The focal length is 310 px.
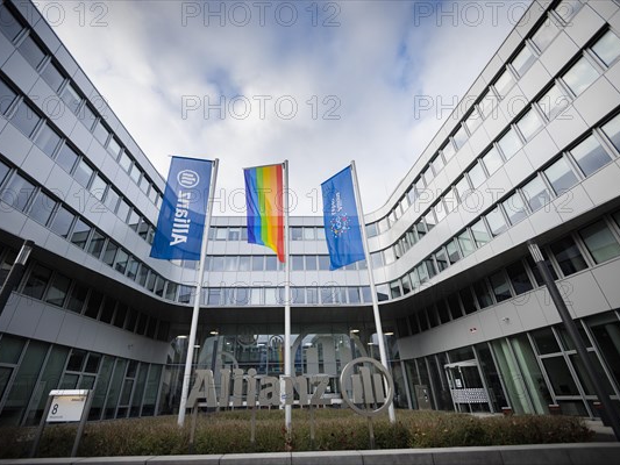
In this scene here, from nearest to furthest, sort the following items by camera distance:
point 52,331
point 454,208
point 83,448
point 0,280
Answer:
1. point 83,448
2. point 0,280
3. point 52,331
4. point 454,208

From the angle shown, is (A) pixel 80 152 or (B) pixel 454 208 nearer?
(A) pixel 80 152

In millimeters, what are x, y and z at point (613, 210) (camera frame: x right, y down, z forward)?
(10688, -758, 11592)

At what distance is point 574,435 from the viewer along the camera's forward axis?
24.9ft

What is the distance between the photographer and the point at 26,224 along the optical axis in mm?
12175

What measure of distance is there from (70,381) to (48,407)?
31.4ft

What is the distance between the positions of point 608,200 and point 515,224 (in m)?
3.85

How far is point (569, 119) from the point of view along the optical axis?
1278 cm

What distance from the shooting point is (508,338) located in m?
15.8

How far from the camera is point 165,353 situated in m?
24.0

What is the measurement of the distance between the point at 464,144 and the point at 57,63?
21.9m

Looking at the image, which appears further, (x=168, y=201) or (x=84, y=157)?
(x=84, y=157)

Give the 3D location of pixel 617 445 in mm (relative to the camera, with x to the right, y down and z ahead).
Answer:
(6292, 4391, 6748)

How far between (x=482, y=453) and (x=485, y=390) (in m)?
12.3

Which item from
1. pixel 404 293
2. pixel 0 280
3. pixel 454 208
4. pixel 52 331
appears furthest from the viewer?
pixel 404 293

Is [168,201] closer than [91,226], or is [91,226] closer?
[168,201]

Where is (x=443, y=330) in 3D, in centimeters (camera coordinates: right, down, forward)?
(858, 635, 2065)

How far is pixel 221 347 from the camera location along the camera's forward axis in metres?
24.7

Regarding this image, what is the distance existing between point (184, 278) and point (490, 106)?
23.9m

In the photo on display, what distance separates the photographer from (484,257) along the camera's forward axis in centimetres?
1639

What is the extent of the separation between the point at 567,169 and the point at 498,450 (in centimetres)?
1127

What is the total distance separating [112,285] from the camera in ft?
54.7

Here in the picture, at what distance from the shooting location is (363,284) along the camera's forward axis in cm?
2631
